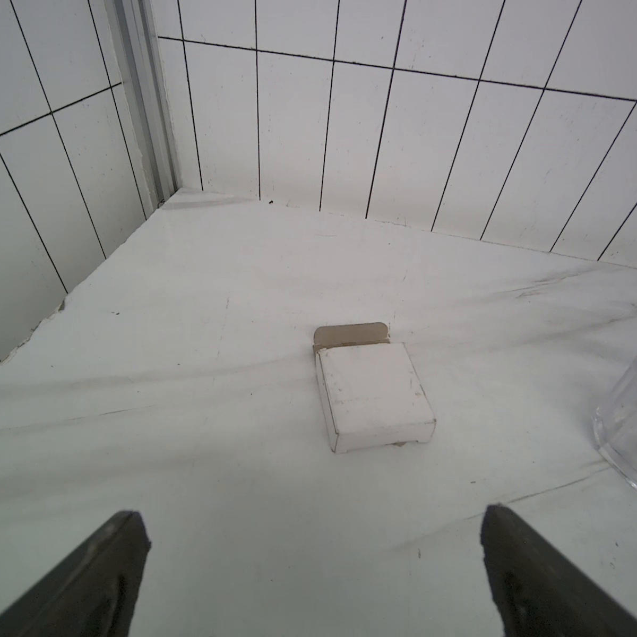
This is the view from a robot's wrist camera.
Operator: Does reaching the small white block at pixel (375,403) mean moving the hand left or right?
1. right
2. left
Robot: 1
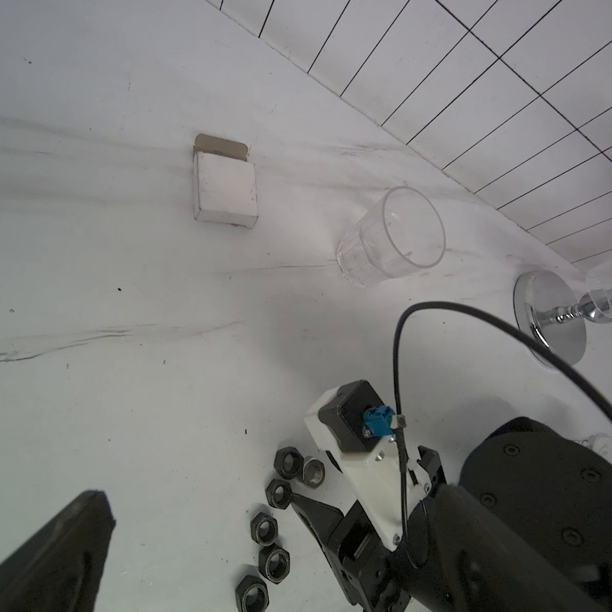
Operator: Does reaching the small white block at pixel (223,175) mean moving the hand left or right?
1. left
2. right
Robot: 1
